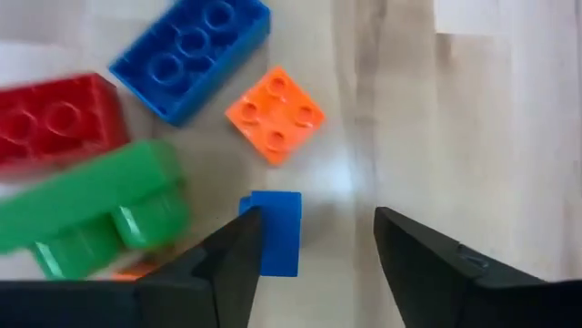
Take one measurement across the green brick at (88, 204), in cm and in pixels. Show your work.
Physical size ≈ 3.8 cm
Edge pixels: (74, 168), (110, 261)
Apparent size = √((110 − 74)² + (261 − 168)²) = 100 px
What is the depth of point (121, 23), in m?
0.138
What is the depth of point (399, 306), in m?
0.087
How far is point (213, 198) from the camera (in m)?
0.137
